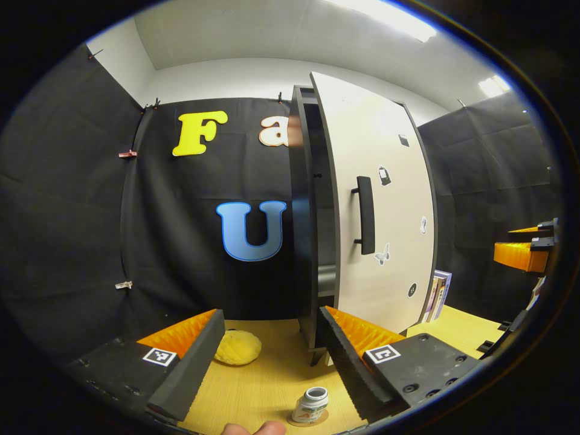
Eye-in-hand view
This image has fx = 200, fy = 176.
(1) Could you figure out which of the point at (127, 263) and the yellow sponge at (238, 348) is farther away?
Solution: the point at (127, 263)
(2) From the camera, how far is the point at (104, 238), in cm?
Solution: 52.0cm
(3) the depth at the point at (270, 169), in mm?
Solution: 912mm
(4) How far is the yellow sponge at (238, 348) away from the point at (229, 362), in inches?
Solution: 2.8in
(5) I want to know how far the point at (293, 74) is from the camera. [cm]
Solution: 99.6cm
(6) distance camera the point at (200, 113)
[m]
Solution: 0.849m
